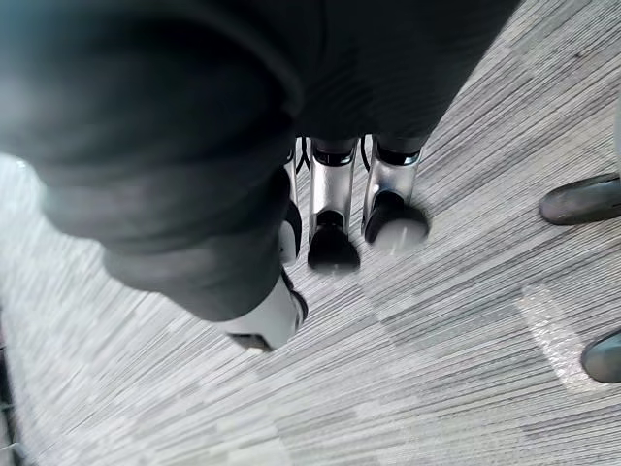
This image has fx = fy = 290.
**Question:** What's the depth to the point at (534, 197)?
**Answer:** 49.4 cm

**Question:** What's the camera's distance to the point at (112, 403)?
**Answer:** 159.6 cm

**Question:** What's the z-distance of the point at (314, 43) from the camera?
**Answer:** 5.0 cm

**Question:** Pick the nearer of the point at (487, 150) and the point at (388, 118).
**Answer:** The point at (388, 118)

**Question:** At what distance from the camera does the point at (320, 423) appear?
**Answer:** 77.5 cm

